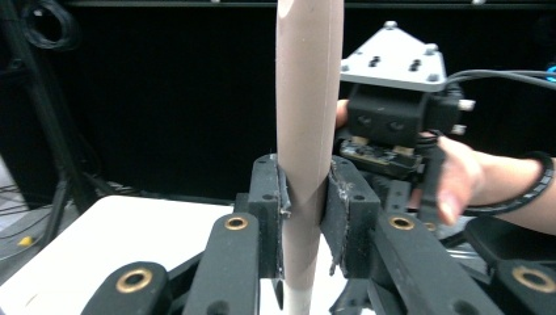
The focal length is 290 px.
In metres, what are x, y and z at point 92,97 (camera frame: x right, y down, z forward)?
(-0.799, -0.258, 1.215)

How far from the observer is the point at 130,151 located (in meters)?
1.339

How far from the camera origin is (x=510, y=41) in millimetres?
935

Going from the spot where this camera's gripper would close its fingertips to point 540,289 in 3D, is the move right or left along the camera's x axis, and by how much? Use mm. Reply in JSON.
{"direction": "right", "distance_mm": 41}

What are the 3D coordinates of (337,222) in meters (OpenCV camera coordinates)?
(0.018, 0.020, 0.087)

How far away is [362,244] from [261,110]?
110.6cm

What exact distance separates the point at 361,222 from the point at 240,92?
110.4 cm

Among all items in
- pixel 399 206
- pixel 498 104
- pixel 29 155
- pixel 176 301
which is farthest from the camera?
pixel 29 155

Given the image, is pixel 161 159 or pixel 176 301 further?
pixel 161 159

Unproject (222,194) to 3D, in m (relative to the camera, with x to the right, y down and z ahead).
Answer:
(-0.274, 0.183, 1.401)

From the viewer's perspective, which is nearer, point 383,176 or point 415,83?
point 415,83

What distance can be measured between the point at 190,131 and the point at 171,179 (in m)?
0.298

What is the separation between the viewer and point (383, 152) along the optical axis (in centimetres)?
18.3

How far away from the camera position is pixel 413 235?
0.216 feet

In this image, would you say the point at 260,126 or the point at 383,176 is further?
the point at 260,126

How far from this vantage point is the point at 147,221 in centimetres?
56.8

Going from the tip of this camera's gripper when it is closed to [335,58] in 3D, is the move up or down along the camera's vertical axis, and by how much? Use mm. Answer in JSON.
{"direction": "up", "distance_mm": 35}

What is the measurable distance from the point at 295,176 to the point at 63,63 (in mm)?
1422

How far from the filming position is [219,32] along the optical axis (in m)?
1.031

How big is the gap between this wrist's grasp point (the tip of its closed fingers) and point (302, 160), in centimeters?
2.3

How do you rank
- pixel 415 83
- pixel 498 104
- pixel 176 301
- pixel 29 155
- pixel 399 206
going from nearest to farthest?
pixel 176 301, pixel 415 83, pixel 399 206, pixel 498 104, pixel 29 155

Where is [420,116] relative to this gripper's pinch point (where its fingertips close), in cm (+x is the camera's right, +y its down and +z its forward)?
(7.3, -3.1, 5.0)

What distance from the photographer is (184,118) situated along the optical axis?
1219mm

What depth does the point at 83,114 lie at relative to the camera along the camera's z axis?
1.262 meters

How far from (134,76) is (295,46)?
4.136ft

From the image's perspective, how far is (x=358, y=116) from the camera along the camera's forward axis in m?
0.184

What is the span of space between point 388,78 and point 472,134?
1180 millimetres
